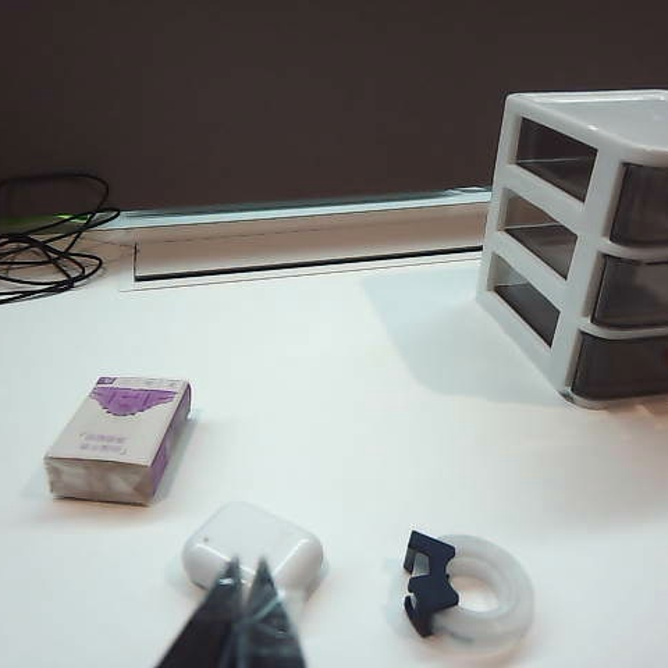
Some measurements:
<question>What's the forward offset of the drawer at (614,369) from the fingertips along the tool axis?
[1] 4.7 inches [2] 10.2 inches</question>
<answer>2</answer>
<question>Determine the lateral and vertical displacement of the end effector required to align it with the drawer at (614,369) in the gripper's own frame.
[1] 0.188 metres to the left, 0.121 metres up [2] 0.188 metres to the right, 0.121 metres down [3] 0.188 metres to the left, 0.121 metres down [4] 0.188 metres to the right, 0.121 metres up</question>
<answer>2</answer>
